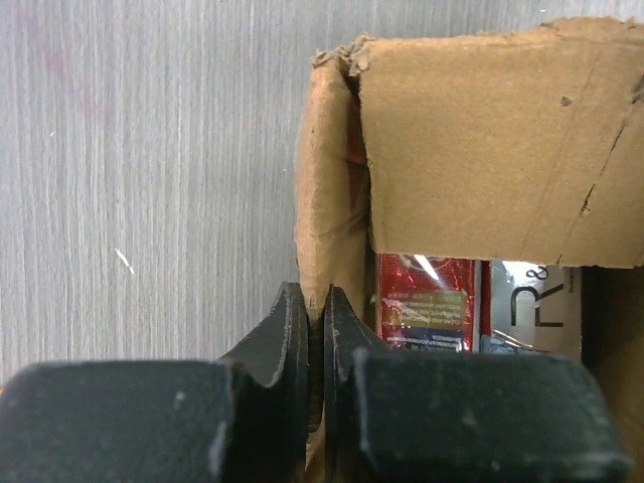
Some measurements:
### I'd like to know the distance between the red packet near (x=428, y=300) and the spot at (x=414, y=100). (Unit: m) A rough figure will do. Digits only.
0.15

### How much distance separates the camera from the box near (x=473, y=151) in m? A rough figure will do. Digits only.
0.11

